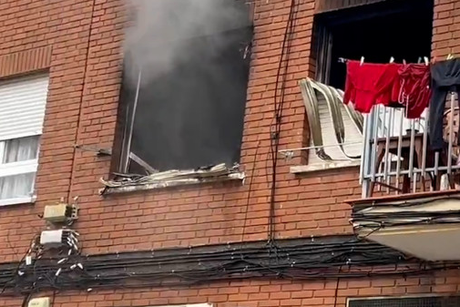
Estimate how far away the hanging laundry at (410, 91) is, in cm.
807.8
